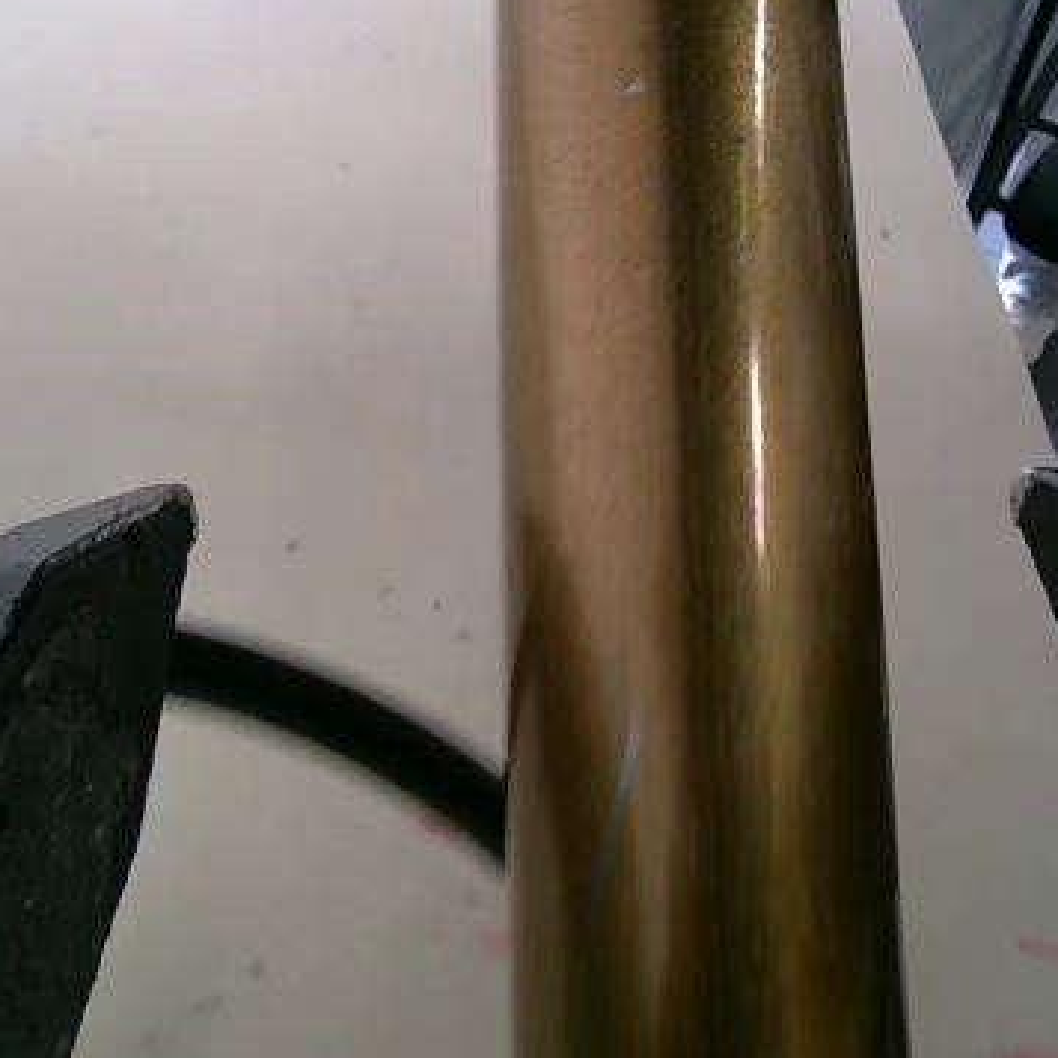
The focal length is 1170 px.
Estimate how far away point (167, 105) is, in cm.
36.6
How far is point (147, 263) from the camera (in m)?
0.30
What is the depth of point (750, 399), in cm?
8.3
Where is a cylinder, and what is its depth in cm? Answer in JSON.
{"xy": [690, 432], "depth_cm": 8.2}
